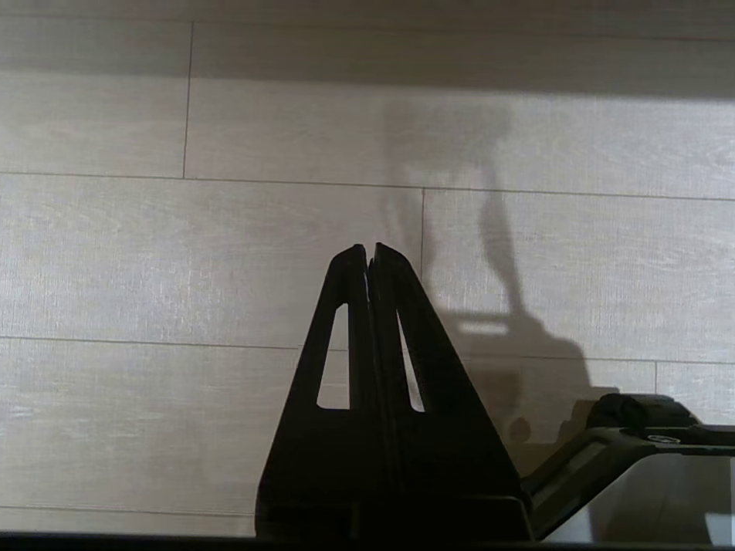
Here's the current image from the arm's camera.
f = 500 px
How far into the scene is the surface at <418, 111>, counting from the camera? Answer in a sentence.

I'd say 24.3in.

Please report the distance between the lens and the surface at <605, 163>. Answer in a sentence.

That's 24.8in.

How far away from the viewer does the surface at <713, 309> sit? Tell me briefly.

Maybe 24.8in.

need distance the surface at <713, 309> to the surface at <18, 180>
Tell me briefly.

approx 33.5in

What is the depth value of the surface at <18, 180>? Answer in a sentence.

It's roughly 22.6in from the lens.

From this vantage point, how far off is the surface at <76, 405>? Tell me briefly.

Looks like 22.2in.

